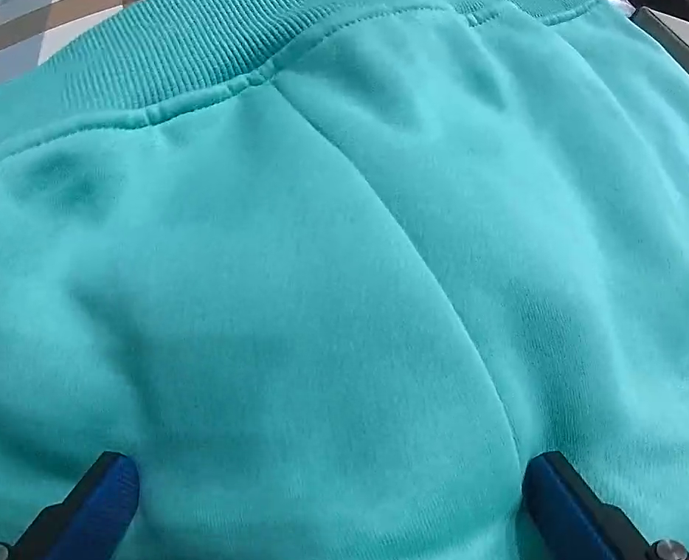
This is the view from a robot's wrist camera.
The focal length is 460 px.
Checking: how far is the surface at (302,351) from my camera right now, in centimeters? About 10.5 cm.
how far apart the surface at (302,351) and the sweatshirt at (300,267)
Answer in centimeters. About 2.1 cm.
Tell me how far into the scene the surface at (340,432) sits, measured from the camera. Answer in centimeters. About 9.8 cm.
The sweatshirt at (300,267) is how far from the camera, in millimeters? About 112 mm.
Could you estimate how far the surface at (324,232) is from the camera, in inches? About 4.6 in.
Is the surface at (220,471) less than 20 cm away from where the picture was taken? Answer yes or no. Yes.
